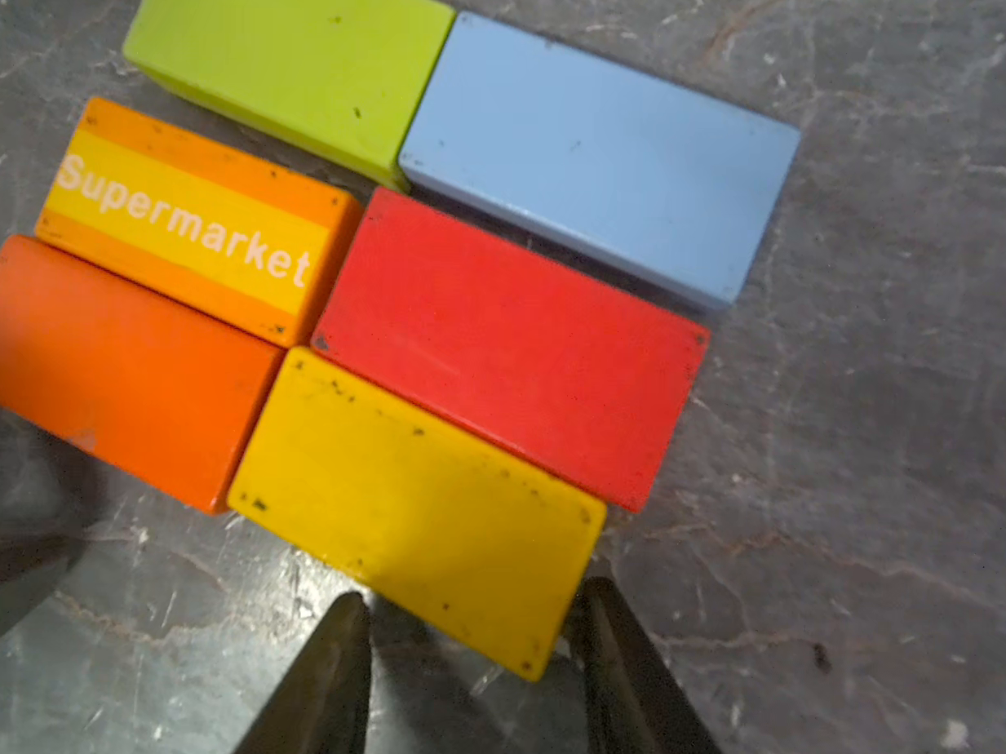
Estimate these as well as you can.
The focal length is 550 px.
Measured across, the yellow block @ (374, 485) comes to 2.8cm.
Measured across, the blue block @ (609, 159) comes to 2.9cm.
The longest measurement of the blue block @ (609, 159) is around 6.0cm.
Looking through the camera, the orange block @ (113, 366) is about 10.1cm away.
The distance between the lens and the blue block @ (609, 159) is 9.0cm.
